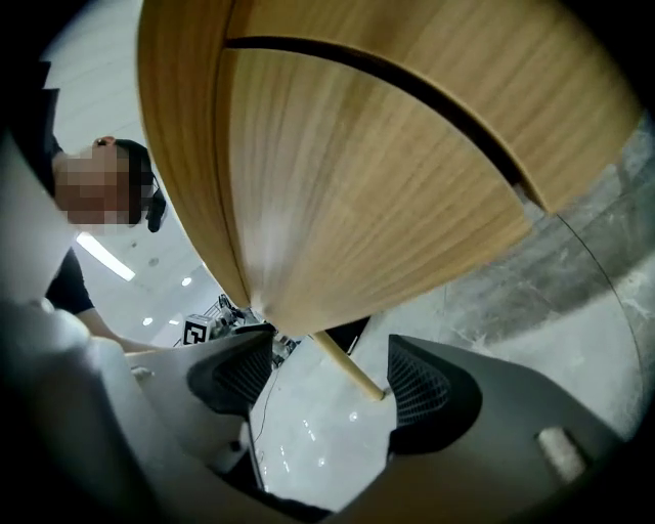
Measure pixel (266,394) to pixel (203,287), straight line. Answer in cm. Leave out the unit.
645.3

Out of pixel (266,394) and pixel (352,346), which one is the farther away?
pixel (266,394)

Say the depth of pixel (442,337). Answer in cm. Leave out the unit.
34.6

Tell me whether pixel (374,387) is closer to the camera than pixel (350,399).
Yes

How far does pixel (203,287) lie from the point of view of this shot (cm)? Leave out the unit.
548.8

What is the distance between the camera and pixel (338,338) (cm)? Leave out the unit.
69.2

Between pixel (374,387) and pixel (352,346), how far is it (cm)? Leave out the unit.
37.1

